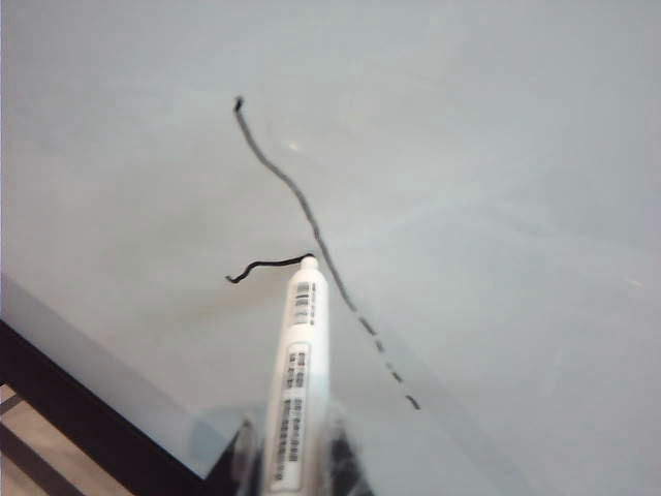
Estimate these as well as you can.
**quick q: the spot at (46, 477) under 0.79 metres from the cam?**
Yes.

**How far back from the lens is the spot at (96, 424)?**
0.402 metres.

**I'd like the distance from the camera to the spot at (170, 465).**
0.386 metres.

